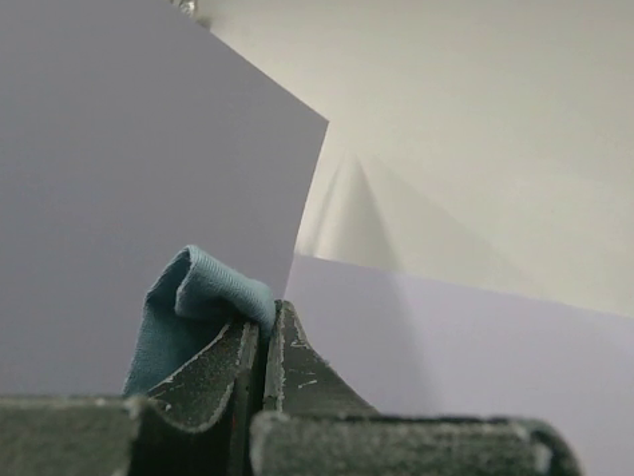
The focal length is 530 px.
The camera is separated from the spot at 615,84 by one hundred two centimetres.
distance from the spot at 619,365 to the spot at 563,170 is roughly thirty-nine centimetres
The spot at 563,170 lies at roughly one hundred three centimetres from the camera.
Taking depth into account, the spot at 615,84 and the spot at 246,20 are one hundred eighteen centimetres apart.
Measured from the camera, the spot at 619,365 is eighty-two centimetres away.
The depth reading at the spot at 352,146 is one hundred thirty-five centimetres.
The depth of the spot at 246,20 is one hundred seventy-six centimetres.
